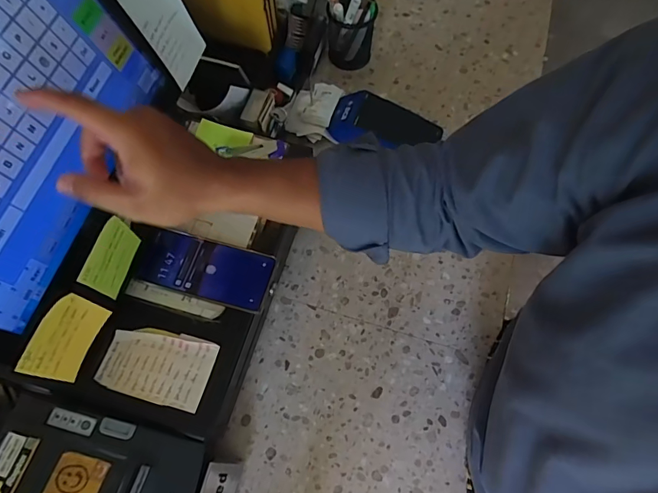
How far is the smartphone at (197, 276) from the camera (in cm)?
51.9
